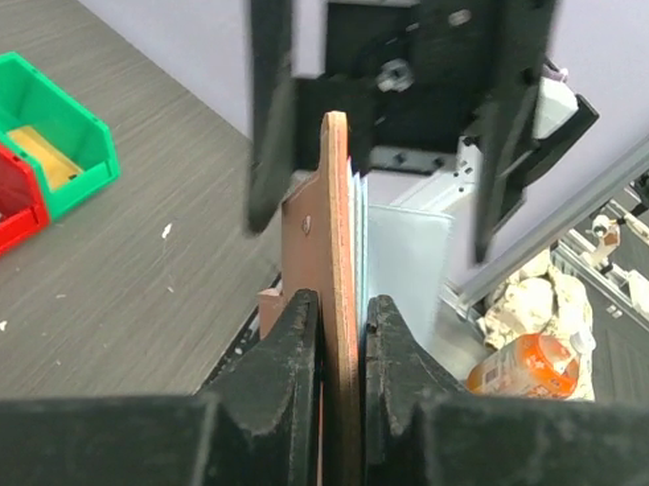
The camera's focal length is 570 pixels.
(1) I want to know how far the surface at column 122, row 308 is from the camera. Reply in plain English.
Solution: The camera is 64.6 centimeters from the surface at column 122, row 308.
(2) Let me know whether the surface at column 231, row 91 is farther from the camera than 200 centimeters. (yes/no)
Solution: no
(3) Tell me which of the surface at column 341, row 176 and the surface at column 164, row 258 sits nearer to the lens. Reply in plain English.
Solution: The surface at column 341, row 176 is closer.
(4) Looking at this photo, what's the depth of the surface at column 152, row 242? Reply in plain English.
Solution: Approximately 72.5 centimeters.
(5) Does the camera see the surface at column 98, row 386 from a shorter distance than the surface at column 299, row 31? (yes/no)
Solution: yes
